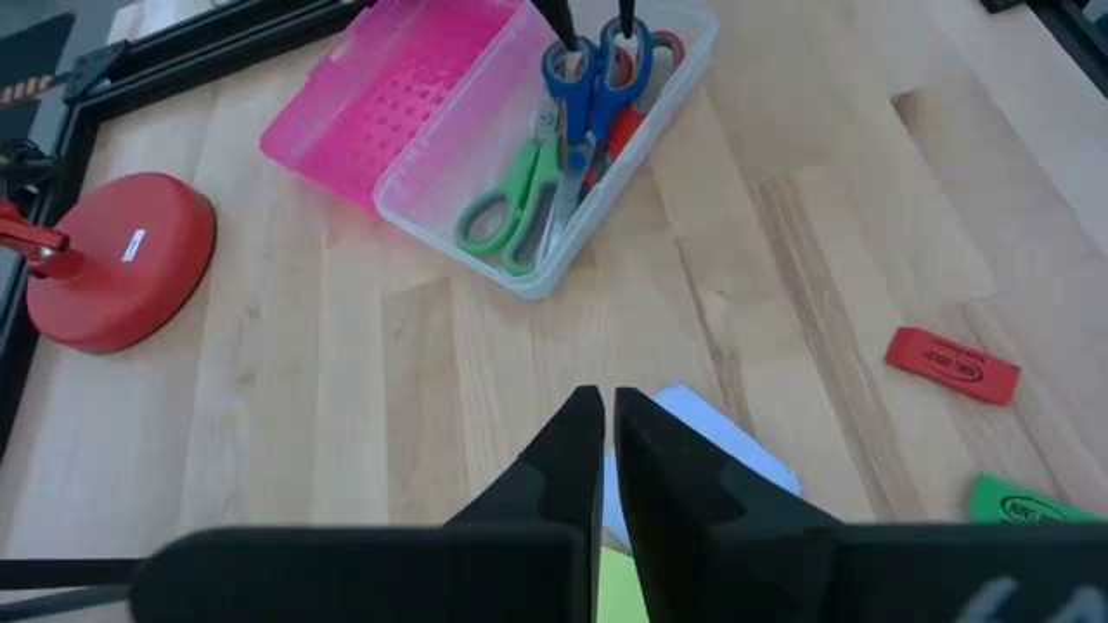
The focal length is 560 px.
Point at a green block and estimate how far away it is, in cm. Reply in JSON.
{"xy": [1001, 502], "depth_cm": 22.6}
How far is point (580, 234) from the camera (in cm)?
31.6
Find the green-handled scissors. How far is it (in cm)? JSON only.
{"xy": [525, 191], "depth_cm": 34.8}
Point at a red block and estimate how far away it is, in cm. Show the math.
Pixel: (925, 353)
Endpoints: (945, 385), (960, 344)
Apparent size = √((960 − 945)² + (385 − 344)²) = 44 px
True size ≈ 2.0 cm
Depth = focal length × true size ÷ apparent size = 560 × 2.0 ÷ 44 = 25.5 cm
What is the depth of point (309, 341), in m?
0.362
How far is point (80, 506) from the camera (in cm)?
35.7
